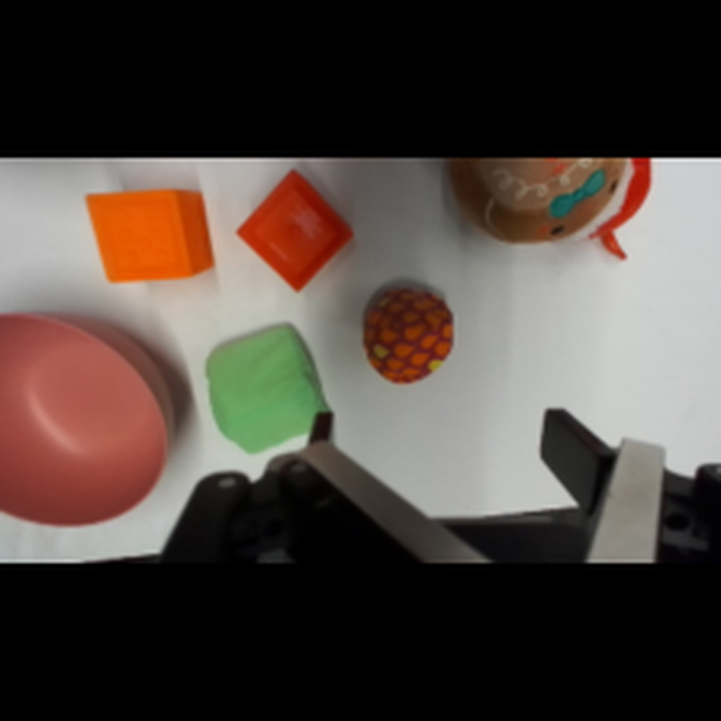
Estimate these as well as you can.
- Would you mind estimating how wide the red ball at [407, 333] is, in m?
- 0.062 meters
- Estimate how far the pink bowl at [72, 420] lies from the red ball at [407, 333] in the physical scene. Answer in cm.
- 30.1 centimeters
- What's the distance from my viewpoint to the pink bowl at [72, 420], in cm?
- 33.9 centimeters
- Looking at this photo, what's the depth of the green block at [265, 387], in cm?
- 30.1 centimeters
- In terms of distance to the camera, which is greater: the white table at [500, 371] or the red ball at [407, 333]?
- the white table
